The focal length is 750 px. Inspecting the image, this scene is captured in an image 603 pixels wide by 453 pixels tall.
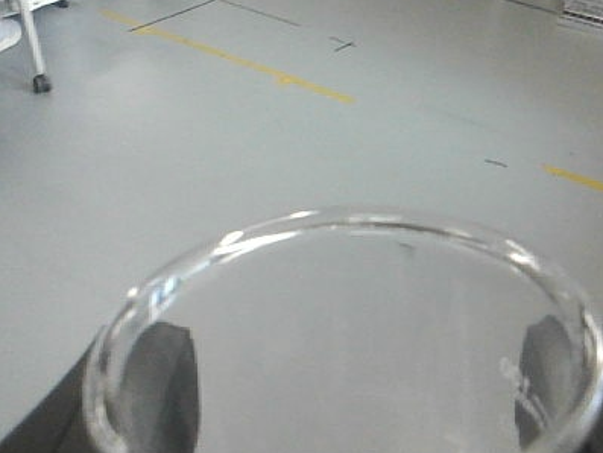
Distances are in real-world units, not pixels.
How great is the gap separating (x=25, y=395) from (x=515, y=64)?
2.239 meters

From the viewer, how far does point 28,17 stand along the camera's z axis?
87.57 inches

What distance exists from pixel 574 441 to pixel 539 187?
217.1 cm

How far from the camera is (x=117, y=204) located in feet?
6.279

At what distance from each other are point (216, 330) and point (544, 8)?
3.806 metres

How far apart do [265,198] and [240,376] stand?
6.145 ft

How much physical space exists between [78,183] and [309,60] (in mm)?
1113

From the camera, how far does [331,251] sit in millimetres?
120

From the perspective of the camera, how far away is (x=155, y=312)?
110 mm

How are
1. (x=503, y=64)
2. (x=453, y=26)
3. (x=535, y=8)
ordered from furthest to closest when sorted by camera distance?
(x=535, y=8)
(x=453, y=26)
(x=503, y=64)

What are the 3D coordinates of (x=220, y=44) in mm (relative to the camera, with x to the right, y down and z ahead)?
(-301, -680, 2803)

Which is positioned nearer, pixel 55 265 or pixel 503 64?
pixel 55 265

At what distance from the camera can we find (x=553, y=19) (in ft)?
11.306

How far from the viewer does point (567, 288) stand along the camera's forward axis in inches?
4.41

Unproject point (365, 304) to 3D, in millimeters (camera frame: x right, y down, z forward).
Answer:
(10, 13, 124)

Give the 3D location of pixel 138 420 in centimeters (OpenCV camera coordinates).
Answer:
(-2.1, 2.5, 10.2)

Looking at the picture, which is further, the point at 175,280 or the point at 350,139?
the point at 350,139

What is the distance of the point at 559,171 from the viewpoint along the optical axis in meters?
2.254

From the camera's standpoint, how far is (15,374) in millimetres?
1447

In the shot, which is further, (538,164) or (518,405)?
(538,164)

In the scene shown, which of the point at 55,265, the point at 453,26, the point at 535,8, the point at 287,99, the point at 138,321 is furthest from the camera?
the point at 535,8

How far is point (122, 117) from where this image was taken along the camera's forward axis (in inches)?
89.55

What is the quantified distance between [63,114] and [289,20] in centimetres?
116.5
